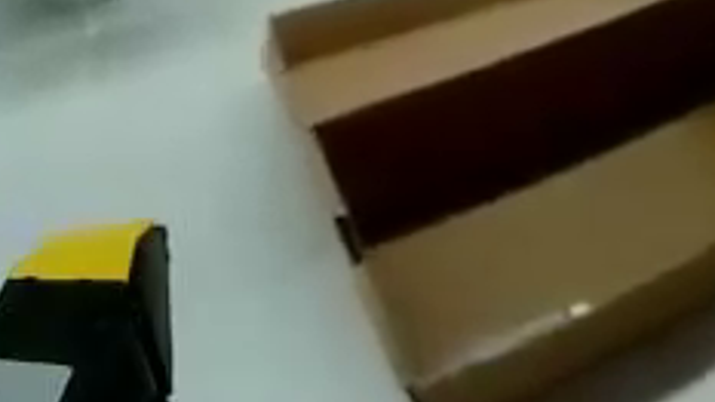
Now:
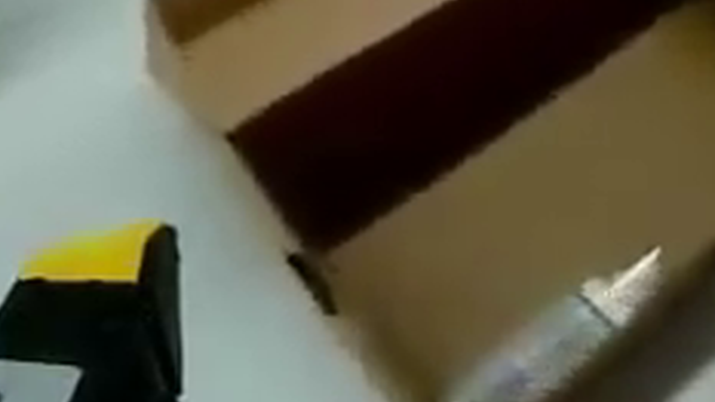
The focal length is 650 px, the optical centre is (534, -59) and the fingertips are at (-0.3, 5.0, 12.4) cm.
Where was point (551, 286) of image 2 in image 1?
[546, 302]
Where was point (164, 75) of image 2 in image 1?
[269, 84]
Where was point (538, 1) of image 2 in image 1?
[589, 72]
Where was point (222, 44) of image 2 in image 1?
[325, 68]
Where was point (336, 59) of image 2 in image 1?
[412, 86]
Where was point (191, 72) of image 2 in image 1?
[294, 83]
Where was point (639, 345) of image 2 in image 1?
[611, 365]
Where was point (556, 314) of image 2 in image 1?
[542, 318]
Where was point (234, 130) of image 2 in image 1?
[322, 125]
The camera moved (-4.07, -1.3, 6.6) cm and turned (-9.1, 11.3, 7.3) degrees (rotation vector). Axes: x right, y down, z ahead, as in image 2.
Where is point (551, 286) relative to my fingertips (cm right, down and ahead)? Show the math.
Same point in image 1: (546, 302)
Lens distortion: too large to triangulate
Depth ≈ 26.8 cm
Right of the camera ≈ 0.8 cm
Down from the camera ≈ 15.8 cm
From the fingertips = (right, down, depth) - fingertips = (0.8, 15.8, 26.8) - (-0.3, 5.0, 12.4) = (1.1, 10.8, 14.4) cm
Between the fingers? no
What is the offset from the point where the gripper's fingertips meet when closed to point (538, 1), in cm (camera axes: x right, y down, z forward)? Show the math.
Same point in image 1: (589, 72)
Lens distortion: small
Without the rotation = (589, 72) rotated by (9.1, -11.3, -7.3) degrees = (470, -33)
Parallax in x = 470 - 538 = -68 px
Pixels from centre = 470 - 534 = -64 px
Depth = (focal length × move right - pixels from centre × move ahead) / parallax = (650 × (-4.07) - (-64) × 6.6) / (-68) = (-2645.5 - (-422.4)) / (-68) = -2223.1 / (-68) = 32.7 cm
Right of the camera = (x - centre x) × depth / focal length = (538 - 534) × 32.7 / 650 = 0.2 cm
Down from the camera = (y - centre y) × depth / focal length = (1 - (-59)) × 32.7 / 650 = 3.0 cm
From the fingertips = (right, down, depth) - fingertips = (0.2, 3.0, 32.7) - (-0.3, 5.0, 12.4) = (0.5, -2.0, 20.3) cm
Between the fingers? no
